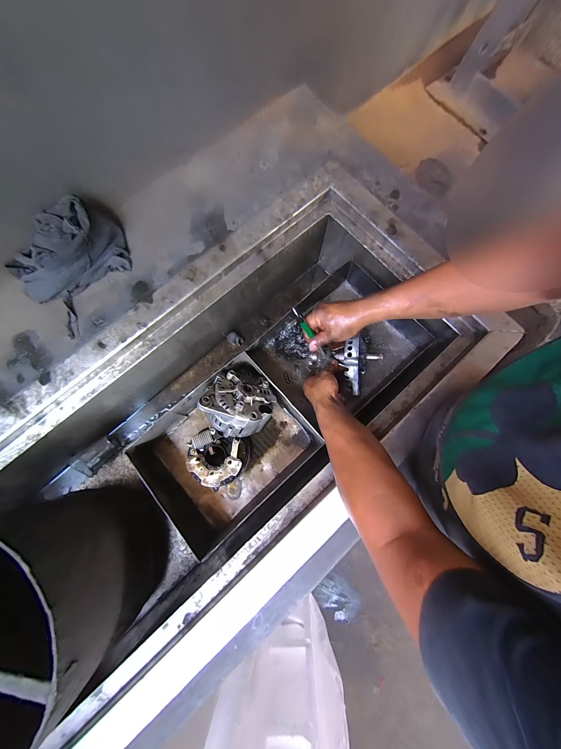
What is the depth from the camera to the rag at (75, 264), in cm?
44.0
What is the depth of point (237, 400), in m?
0.506
